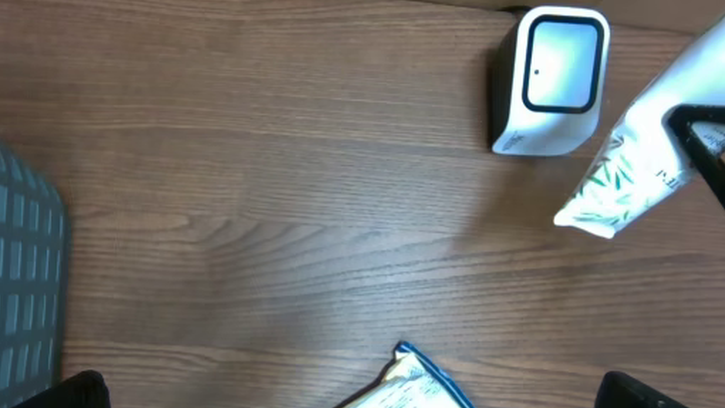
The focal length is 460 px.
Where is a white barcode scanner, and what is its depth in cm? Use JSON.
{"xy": [550, 56], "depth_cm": 41.6}
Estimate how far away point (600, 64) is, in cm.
42.2
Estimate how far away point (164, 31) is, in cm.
46.8
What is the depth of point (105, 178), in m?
0.443
